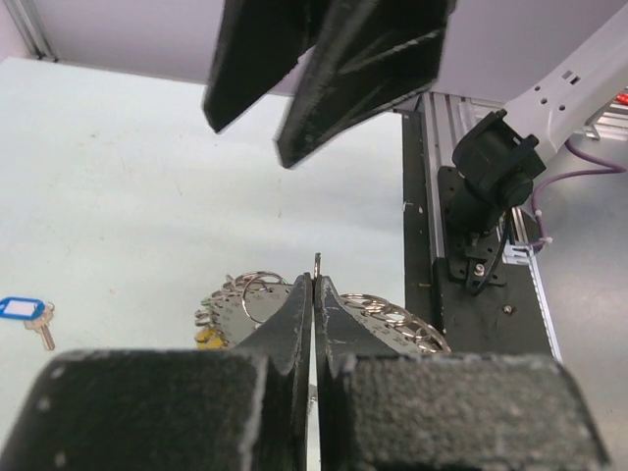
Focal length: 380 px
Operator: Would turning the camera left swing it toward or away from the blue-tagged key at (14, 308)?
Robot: toward
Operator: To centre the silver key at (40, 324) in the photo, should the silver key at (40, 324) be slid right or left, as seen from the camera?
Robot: right
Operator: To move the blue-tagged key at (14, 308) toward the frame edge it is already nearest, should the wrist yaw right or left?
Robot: right
